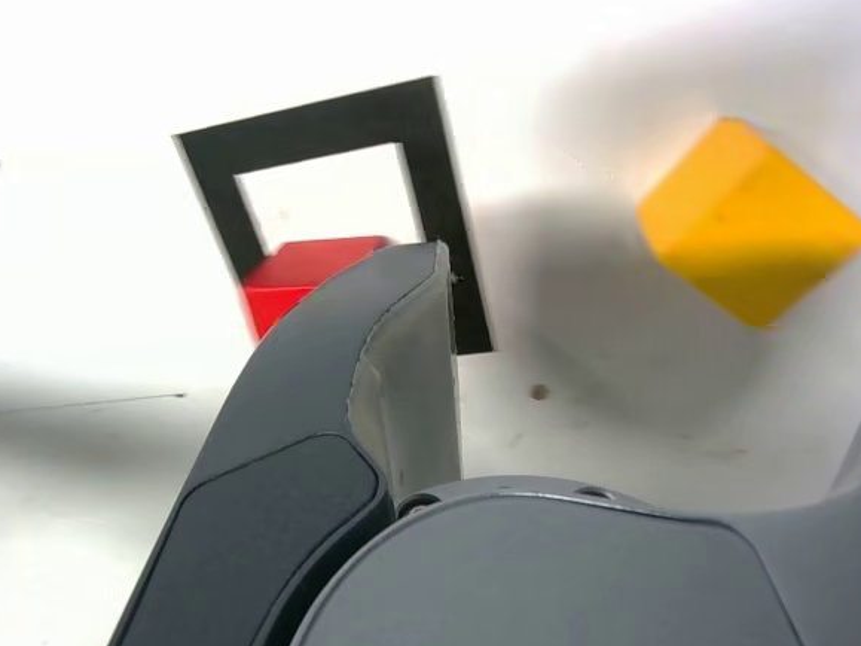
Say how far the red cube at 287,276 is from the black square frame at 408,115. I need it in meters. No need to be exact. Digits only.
0.07
